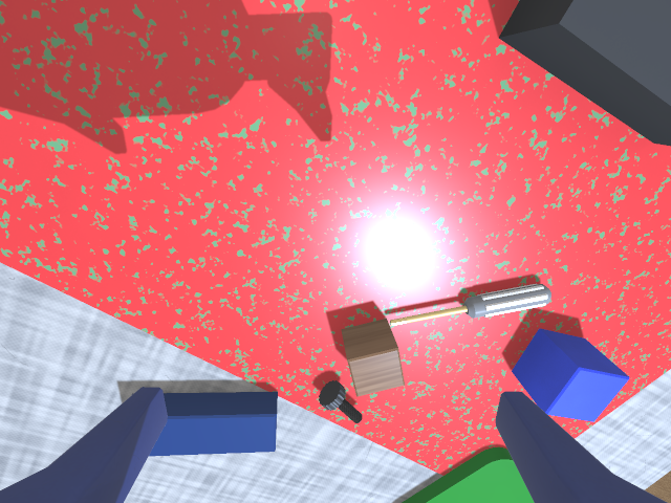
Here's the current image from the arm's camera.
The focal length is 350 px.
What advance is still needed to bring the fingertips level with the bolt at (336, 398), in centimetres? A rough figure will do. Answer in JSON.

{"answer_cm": 11}

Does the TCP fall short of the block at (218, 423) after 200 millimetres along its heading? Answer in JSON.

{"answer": false}

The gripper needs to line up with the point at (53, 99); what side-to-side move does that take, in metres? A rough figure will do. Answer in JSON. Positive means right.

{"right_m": -0.13}

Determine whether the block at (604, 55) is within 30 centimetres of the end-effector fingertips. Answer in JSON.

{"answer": true}

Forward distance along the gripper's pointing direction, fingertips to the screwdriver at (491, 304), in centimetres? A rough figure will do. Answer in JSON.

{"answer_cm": 12}

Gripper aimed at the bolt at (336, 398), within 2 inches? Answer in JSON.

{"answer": false}

